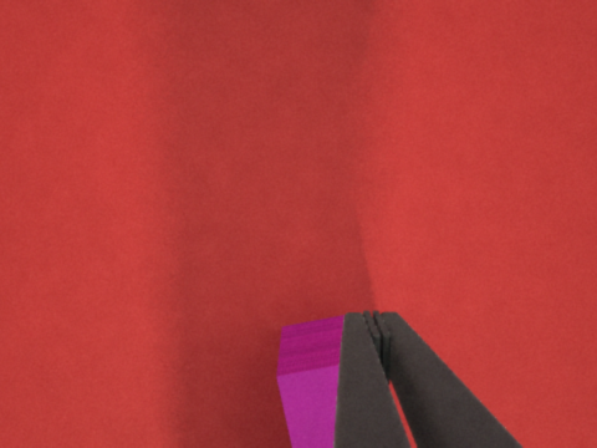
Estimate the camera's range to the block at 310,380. 16.5 centimeters
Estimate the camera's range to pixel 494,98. 19.7 centimeters
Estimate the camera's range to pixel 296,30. 19.3 centimeters
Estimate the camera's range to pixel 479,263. 20.9 centimeters
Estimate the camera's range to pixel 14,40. 19.4 centimeters
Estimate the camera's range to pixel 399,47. 19.4 centimeters
